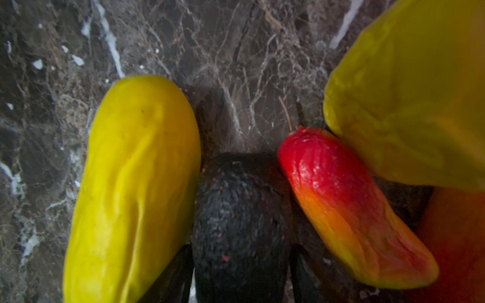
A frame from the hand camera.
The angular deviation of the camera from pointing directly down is 6°.
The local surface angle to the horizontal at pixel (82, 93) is 0°.
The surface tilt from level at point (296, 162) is 38°.
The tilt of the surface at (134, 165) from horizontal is 19°.
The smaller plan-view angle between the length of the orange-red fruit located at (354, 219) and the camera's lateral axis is 53°.
